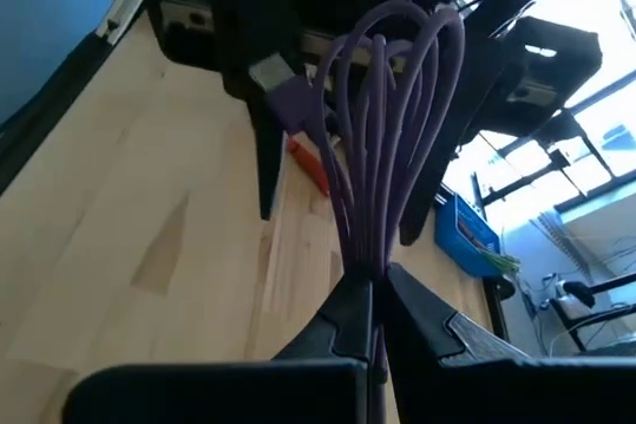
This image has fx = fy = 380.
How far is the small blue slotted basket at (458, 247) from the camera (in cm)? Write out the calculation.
Physical span ~ 16.7 cm
Edges: (438, 210), (501, 273)
Apparent span = sqrt((501 - 438)**2 + (273 - 210)**2) = 89 px
Depth = focal length * physical span / apparent span = 380 * 16.7 / 89 = 71.3 cm
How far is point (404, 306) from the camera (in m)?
0.078
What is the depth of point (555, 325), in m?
3.317
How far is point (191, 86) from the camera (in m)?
0.454
